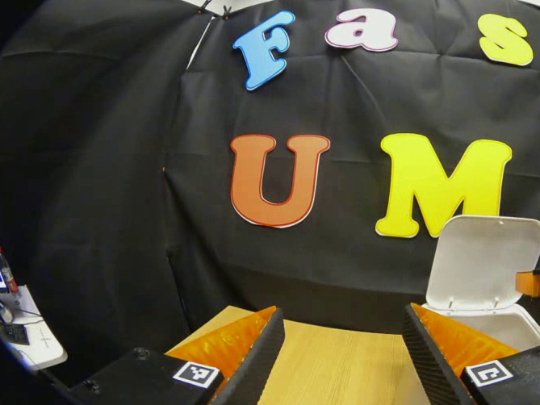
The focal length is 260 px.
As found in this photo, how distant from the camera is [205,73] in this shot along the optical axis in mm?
768

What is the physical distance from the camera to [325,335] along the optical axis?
626mm

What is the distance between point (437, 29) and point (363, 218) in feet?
2.19

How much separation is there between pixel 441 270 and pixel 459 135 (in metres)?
0.40

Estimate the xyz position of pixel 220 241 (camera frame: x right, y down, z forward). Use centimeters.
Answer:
(-15.4, 13.1, 77.3)

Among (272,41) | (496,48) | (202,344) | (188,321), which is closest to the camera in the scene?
(202,344)

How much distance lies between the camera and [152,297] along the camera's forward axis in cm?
77.6

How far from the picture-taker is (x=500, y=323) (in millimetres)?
242

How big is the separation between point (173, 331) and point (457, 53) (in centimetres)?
138.3

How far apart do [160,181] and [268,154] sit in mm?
392

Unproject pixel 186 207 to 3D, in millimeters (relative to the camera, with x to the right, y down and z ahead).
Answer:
(-274, 18, 816)

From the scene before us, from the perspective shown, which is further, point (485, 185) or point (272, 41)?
point (272, 41)

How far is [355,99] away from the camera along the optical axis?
23.59 inches

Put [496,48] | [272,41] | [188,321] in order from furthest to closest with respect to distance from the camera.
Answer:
1. [188,321]
2. [272,41]
3. [496,48]

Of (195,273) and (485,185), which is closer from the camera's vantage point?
(485,185)

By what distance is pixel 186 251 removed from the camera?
83.3 cm

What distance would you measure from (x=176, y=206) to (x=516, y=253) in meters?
0.90

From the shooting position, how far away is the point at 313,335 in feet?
2.06

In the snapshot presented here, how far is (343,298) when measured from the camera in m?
0.63

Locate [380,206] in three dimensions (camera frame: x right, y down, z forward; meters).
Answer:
(0.263, 0.010, 0.576)

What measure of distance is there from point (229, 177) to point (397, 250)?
0.51 m

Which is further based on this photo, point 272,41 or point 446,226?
point 272,41

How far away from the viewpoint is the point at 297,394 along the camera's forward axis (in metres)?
0.40
